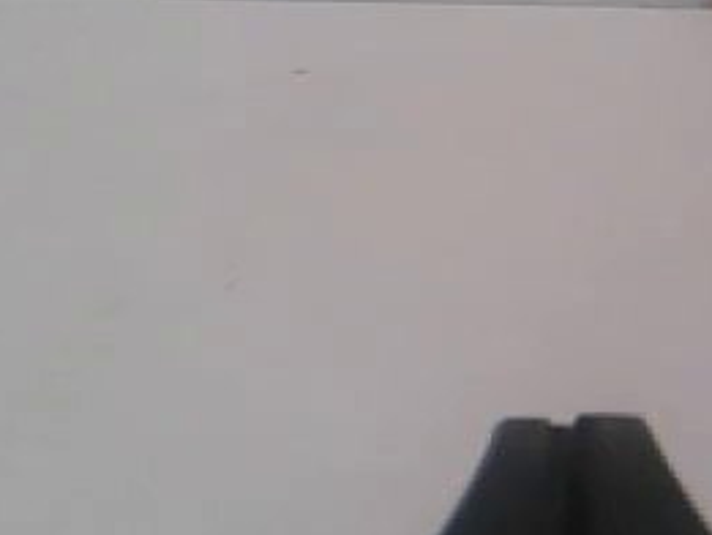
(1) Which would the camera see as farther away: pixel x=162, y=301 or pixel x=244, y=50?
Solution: pixel x=244, y=50
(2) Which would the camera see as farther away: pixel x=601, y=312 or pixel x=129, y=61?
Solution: pixel x=129, y=61
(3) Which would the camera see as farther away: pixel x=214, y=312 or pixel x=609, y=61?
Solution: pixel x=609, y=61
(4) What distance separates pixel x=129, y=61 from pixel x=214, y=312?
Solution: 24.3 centimetres
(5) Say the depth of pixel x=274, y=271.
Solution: 51.6 centimetres
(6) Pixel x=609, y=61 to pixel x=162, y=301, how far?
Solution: 26.2 centimetres
